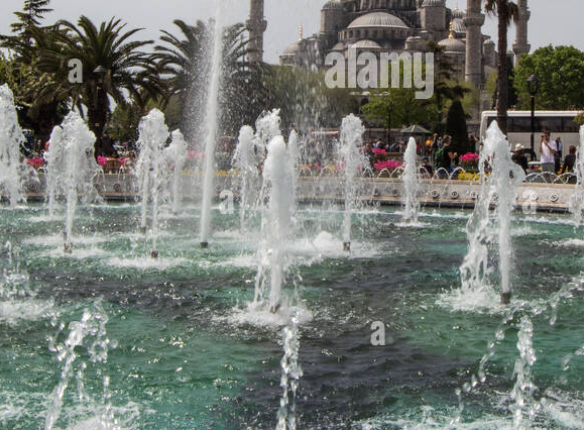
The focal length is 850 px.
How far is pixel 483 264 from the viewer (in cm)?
1057

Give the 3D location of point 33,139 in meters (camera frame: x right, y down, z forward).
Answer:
(-11.43, -3.43, 39.03)

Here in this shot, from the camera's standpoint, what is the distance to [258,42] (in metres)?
58.5

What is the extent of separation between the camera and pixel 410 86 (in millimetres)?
64323

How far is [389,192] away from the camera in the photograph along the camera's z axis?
67.3ft

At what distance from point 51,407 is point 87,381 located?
602 mm

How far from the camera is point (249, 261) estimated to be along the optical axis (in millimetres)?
11189

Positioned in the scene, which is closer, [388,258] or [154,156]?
[388,258]

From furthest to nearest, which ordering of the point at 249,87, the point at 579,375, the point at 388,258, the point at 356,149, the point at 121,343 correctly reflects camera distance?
the point at 249,87
the point at 356,149
the point at 388,258
the point at 121,343
the point at 579,375

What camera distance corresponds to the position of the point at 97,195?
66.8 ft

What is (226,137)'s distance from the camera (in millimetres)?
42140

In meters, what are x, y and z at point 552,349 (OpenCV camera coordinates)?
(2.09, 1.08, 6.76)

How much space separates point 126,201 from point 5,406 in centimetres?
1508

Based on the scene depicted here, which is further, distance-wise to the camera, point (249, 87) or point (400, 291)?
point (249, 87)

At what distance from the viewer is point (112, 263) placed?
11050 mm

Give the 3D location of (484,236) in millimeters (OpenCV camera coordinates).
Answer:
(2973, 337, 12946)

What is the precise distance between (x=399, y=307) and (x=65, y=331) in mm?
3072

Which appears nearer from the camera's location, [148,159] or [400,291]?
[400,291]

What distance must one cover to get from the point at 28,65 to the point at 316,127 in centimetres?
2311

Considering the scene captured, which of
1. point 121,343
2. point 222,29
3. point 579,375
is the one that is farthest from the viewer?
point 222,29

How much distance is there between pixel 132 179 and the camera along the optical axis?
70.4 feet

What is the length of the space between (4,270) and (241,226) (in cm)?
482

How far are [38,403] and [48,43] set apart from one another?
27361 mm
